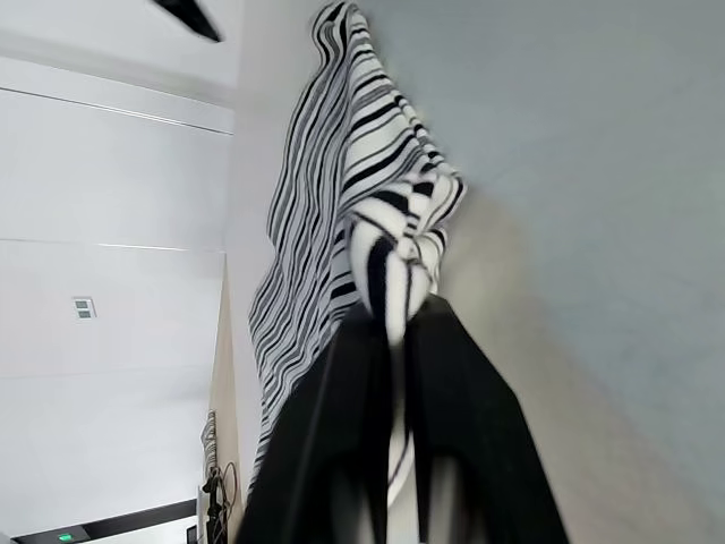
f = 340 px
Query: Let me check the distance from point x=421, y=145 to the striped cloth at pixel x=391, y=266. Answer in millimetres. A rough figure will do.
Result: 75mm
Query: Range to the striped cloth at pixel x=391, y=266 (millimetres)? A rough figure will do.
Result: 73mm
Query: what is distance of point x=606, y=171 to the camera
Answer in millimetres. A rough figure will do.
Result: 81mm
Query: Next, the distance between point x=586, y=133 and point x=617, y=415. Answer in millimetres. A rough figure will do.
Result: 67mm
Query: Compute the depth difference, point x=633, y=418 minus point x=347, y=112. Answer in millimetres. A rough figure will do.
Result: -92mm
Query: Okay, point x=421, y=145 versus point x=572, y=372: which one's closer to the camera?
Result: point x=572, y=372
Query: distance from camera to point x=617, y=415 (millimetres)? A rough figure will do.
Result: 77mm
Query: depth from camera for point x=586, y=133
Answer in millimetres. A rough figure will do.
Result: 85mm
